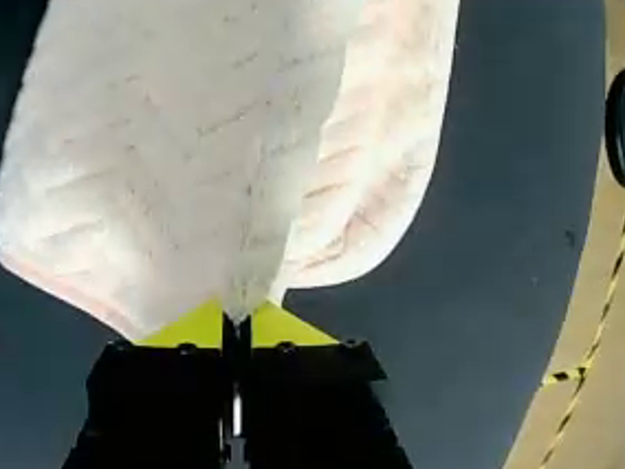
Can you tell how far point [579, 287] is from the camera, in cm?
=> Close to 146.1 cm.
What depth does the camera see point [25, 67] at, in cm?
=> Approximately 18.3 cm.
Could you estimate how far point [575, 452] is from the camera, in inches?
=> Roughly 68.6 in from the viewpoint.
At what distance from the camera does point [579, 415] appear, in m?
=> Depth: 1.667 m.
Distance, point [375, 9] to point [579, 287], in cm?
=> It comes to 159.5 cm.
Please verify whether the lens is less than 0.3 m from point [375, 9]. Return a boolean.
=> True
